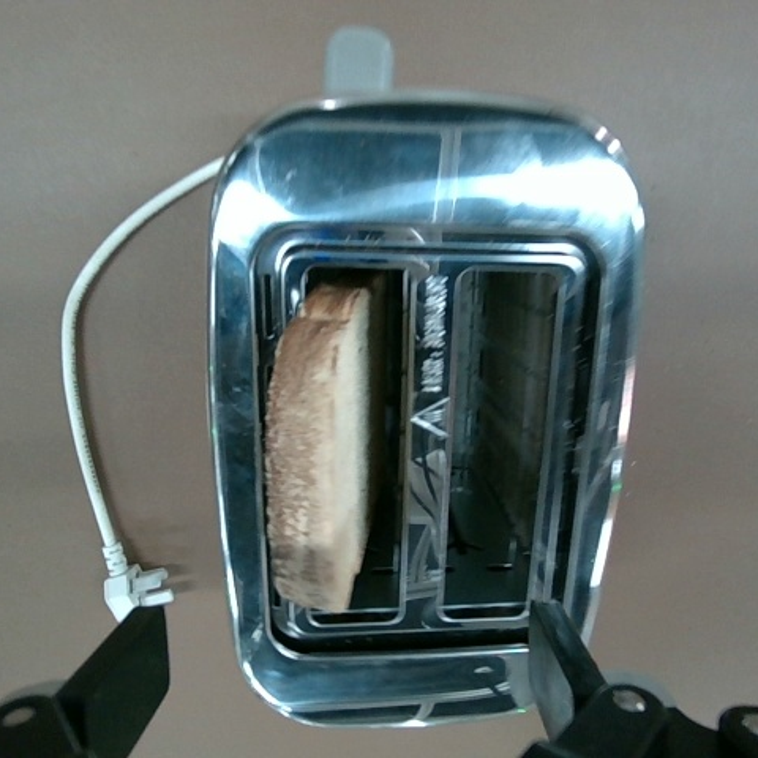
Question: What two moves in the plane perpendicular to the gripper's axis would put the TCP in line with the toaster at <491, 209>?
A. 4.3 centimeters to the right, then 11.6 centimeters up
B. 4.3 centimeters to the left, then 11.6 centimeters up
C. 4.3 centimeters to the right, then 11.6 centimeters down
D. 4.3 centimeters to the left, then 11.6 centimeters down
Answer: A

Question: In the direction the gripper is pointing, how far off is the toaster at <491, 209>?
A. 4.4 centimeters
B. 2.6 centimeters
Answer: A

